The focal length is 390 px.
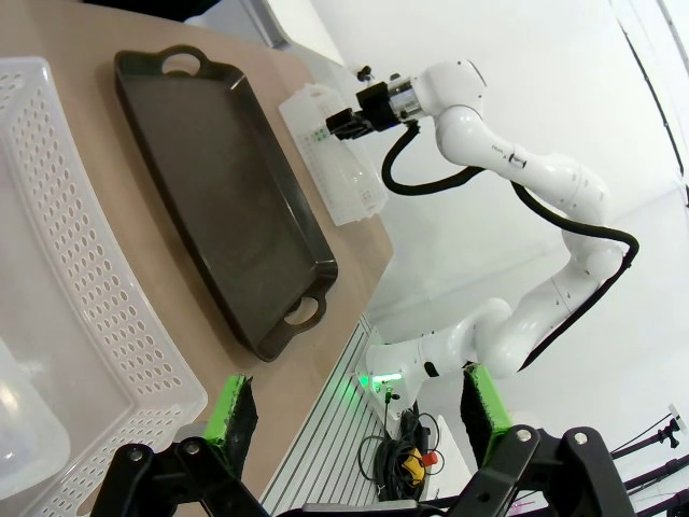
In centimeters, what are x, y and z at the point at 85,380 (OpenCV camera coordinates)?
(-20.0, 9.0, 24.7)

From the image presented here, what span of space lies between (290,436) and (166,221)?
0.965ft

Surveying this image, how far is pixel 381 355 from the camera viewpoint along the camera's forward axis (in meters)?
0.999

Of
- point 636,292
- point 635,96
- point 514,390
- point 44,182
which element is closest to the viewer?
point 44,182

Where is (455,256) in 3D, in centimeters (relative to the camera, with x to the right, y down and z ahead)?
(49.5, -3.1, 168.2)

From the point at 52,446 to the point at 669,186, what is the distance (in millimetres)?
1971

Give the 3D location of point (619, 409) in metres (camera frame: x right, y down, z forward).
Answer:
(1.435, 0.760, 1.579)

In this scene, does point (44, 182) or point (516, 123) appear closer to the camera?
point (44, 182)

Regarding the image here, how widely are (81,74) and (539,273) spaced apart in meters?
1.742

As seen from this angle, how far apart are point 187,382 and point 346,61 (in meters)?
1.525

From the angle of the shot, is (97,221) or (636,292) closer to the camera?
(97,221)

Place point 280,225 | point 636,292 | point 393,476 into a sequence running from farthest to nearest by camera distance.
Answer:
1. point 636,292
2. point 393,476
3. point 280,225

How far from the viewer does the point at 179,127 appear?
43.4 centimetres

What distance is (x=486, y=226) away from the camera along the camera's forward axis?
5.251 feet

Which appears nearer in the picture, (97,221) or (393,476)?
(97,221)

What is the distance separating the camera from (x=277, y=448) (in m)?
0.421

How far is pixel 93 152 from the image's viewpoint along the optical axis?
311mm

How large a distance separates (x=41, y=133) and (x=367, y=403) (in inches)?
36.01

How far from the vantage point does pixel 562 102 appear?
4.288 feet

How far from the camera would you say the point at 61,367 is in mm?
232

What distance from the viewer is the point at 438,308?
5.838 ft

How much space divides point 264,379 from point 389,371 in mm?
582

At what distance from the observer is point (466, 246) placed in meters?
1.652
